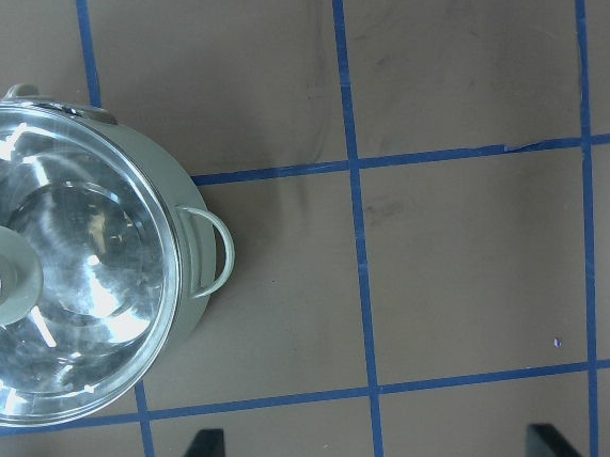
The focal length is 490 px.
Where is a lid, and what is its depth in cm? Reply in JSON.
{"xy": [83, 254], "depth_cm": 45.4}
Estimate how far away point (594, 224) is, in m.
0.51
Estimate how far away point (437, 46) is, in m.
0.48
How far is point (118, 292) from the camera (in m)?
0.45
